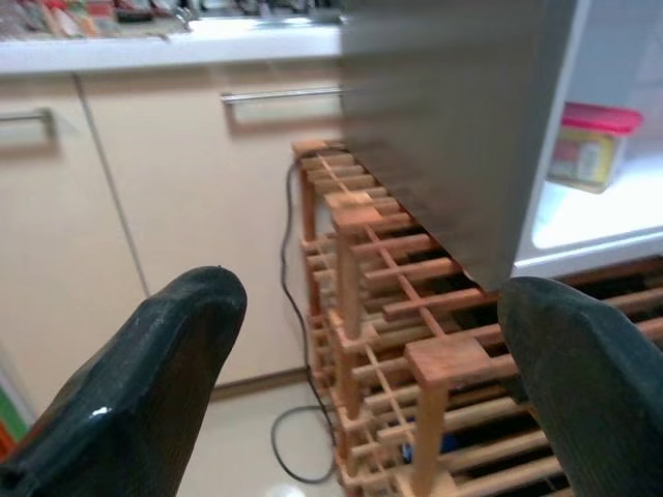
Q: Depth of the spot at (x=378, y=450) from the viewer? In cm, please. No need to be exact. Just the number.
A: 62
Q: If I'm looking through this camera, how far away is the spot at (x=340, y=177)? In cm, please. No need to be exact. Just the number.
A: 59
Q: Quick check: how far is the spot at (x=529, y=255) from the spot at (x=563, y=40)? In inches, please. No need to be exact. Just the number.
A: 6
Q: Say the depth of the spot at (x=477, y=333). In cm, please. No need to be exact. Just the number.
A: 31
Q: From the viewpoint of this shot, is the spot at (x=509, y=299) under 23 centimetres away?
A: Yes
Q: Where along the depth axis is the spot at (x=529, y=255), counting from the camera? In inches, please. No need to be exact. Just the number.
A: 13
